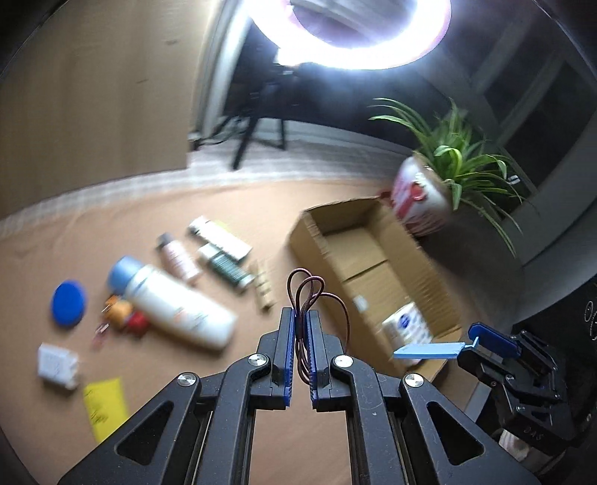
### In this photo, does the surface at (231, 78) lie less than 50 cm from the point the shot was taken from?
Yep.

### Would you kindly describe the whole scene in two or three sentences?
An open cardboard box with a small white packet inside sits on a brown surface, next to a leafy green plant in a decorated white pot. To the left are a white bottle with a blue cap, several smaller tubes or bottles, a round blue object, a small white box and a yellow piece that looks like a note. A bright ring light on a stand glows at the back, and the dark arms of a gripper come in from the bottom.

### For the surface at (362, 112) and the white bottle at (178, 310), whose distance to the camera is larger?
I think the surface at (362, 112).

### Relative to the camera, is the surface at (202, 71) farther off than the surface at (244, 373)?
Yep.

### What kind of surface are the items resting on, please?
A plain brown surface

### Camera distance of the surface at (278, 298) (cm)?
The depth is 26.0 cm.

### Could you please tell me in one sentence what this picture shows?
A black gripper reaches over a brown surface holding an open cardboard box, a white bottle with a blue cap and various small items, with a lit ring light and a potted plant behind them.

